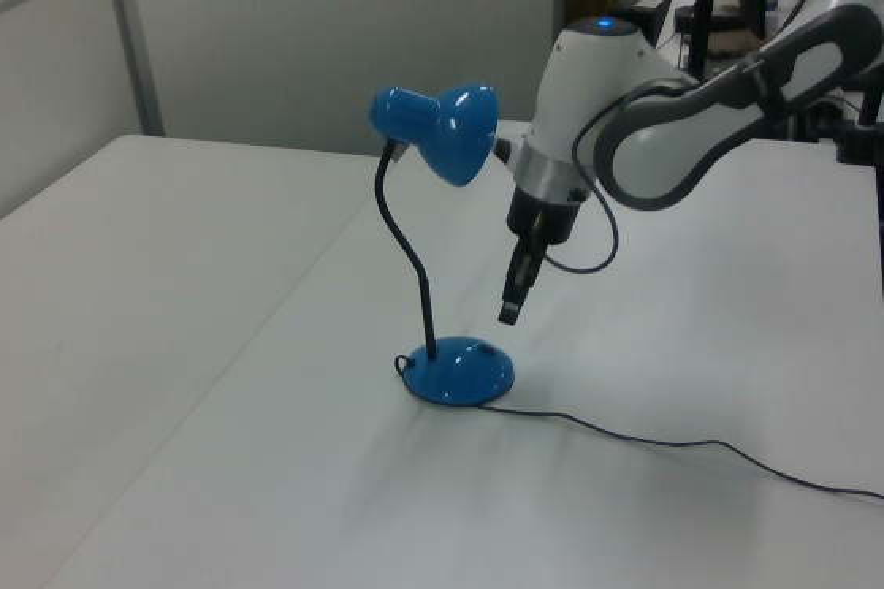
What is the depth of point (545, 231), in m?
1.049
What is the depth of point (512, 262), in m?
1.101
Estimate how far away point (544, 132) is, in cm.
99.1
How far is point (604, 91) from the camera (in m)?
0.947
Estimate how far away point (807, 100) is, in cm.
83.1
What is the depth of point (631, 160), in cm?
88.0
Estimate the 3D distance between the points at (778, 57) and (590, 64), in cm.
17.9
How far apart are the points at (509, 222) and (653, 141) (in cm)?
23.1
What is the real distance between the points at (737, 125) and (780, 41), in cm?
7.5
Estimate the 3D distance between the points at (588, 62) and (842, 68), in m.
0.227
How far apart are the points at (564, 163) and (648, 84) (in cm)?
11.0
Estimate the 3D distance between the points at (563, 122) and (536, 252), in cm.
15.1
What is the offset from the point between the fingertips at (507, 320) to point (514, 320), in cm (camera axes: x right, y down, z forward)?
0.6, 0.1, -1.0
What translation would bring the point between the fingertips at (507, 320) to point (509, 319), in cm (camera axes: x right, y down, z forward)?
0.0, -0.1, -1.7
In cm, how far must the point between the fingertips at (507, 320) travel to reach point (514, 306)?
3.1
